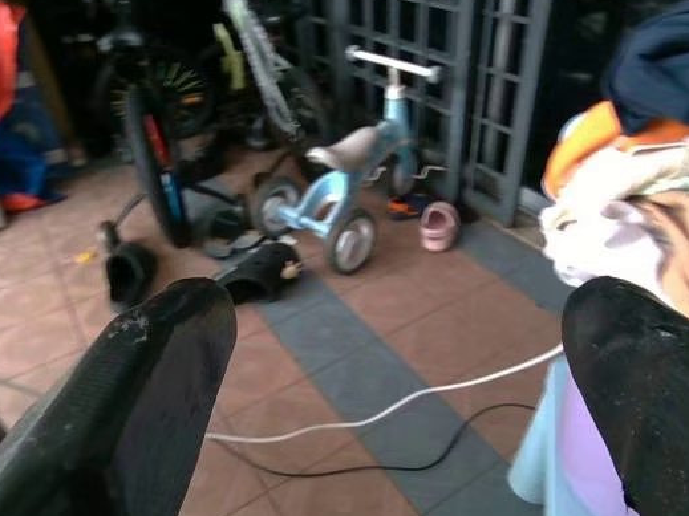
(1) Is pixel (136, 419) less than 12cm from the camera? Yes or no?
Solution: yes
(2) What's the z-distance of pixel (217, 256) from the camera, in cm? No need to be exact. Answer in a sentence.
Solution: The depth at pixel (217, 256) is 141cm.
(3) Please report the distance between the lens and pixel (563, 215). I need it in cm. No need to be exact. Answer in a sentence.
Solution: Pixel (563, 215) appears at a camera distance of 42cm.
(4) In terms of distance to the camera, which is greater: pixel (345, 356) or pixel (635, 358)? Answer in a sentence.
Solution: Of the pair pixel (345, 356) and pixel (635, 358), the one farther out is pixel (345, 356).
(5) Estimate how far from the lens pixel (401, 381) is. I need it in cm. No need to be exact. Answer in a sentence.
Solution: The estimated depth of pixel (401, 381) from the camera is 107cm.
